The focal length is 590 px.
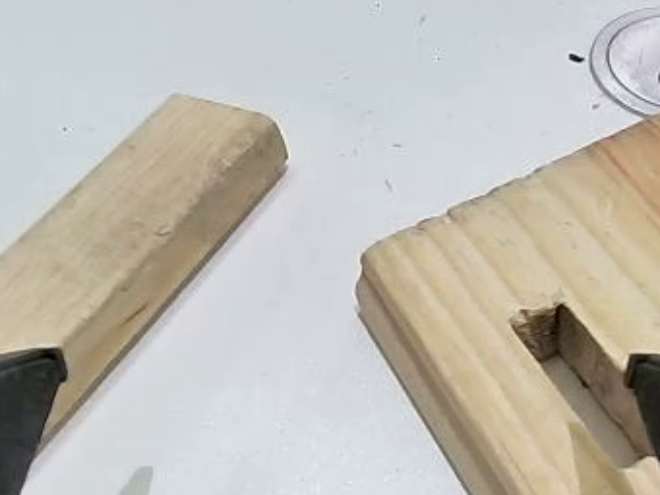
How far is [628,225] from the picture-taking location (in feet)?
0.473

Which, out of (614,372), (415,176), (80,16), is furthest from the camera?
(80,16)

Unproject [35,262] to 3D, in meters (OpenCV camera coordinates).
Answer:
(-0.078, 0.004, 0.161)

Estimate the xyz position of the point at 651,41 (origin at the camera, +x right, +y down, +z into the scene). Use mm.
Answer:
(114, -72, 217)

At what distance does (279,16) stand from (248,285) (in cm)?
12.6

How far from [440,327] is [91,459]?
8.9 centimetres

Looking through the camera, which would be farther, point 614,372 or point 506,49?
point 506,49

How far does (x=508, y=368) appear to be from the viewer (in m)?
0.123

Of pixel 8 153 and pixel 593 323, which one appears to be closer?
pixel 593 323

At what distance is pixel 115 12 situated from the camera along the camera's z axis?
0.828 feet

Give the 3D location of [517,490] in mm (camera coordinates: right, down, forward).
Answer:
(36, 47, 107)

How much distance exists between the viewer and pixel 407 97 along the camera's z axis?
21.0cm

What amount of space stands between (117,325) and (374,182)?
87 mm

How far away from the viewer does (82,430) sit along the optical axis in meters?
0.142

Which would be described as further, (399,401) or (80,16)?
(80,16)

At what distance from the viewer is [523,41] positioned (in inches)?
8.78

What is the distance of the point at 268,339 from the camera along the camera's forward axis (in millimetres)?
154

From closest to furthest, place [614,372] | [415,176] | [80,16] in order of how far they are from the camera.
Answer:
[614,372] < [415,176] < [80,16]

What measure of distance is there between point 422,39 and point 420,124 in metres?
0.045

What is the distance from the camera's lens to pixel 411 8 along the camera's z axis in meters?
0.240

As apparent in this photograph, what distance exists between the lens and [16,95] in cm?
22.5

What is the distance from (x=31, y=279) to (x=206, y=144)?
63 mm

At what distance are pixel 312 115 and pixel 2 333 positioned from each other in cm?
11.7
